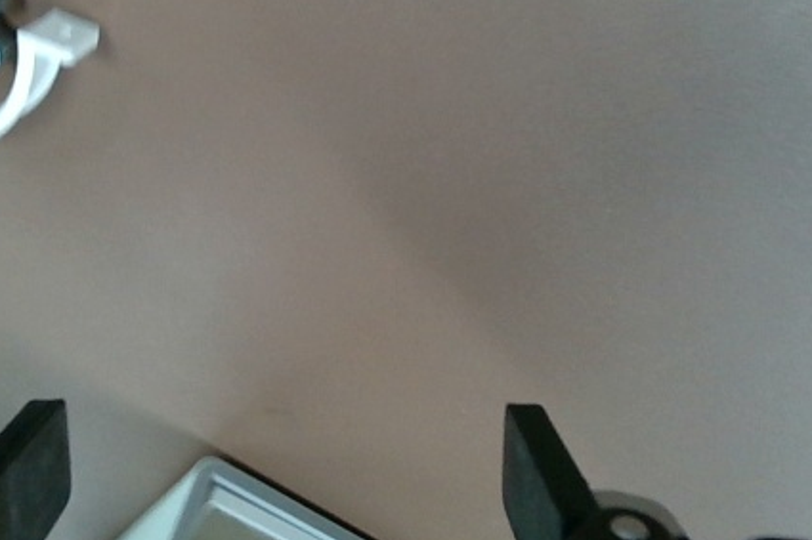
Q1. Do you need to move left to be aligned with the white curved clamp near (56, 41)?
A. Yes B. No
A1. A.

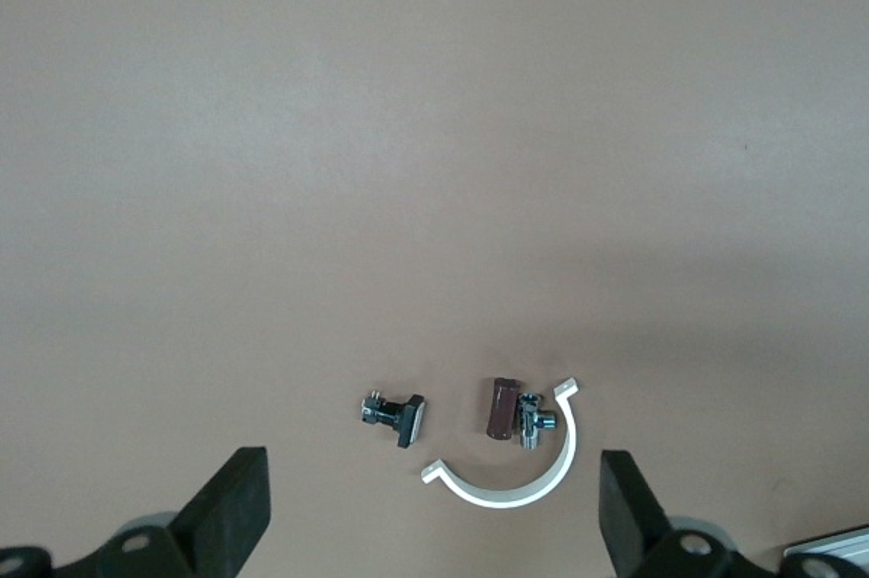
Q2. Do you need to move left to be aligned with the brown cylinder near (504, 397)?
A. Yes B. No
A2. B.

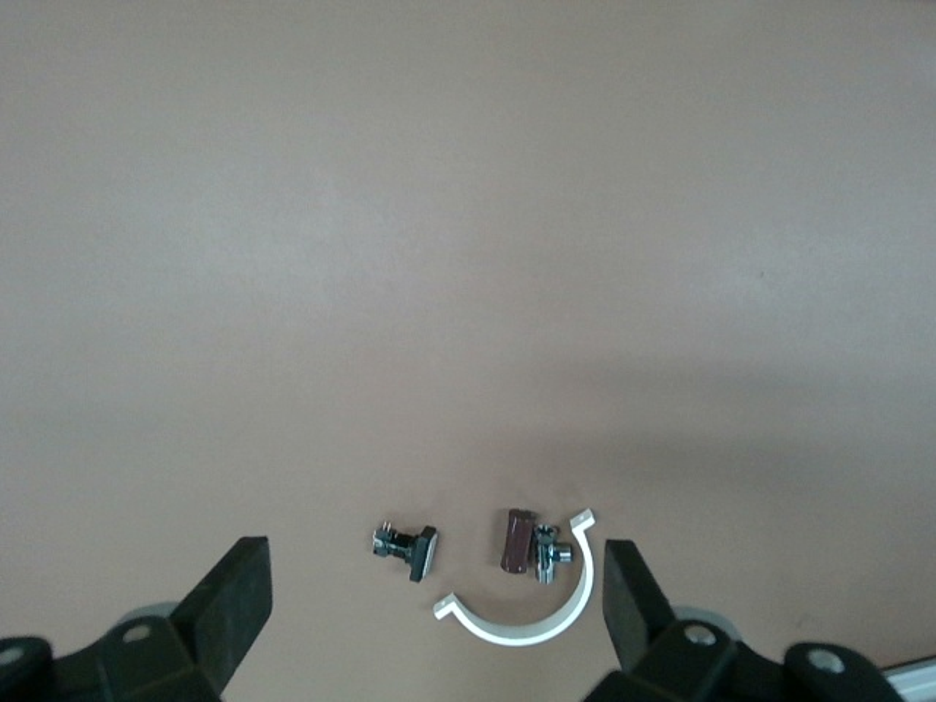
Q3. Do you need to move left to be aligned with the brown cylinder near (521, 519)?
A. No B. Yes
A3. A.

